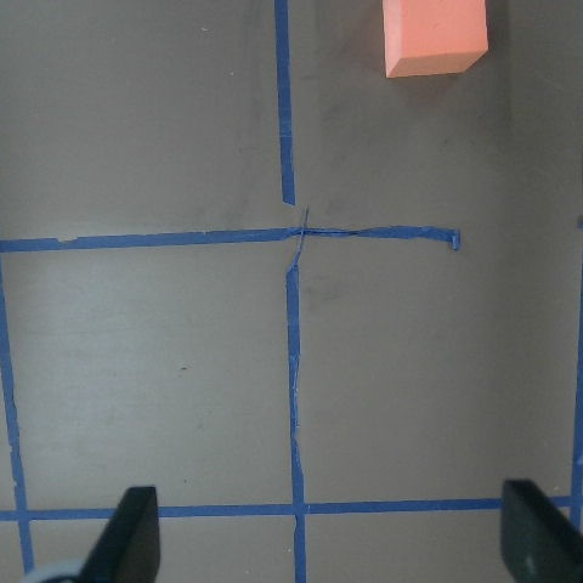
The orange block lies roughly 0.321 m from the fingertips.
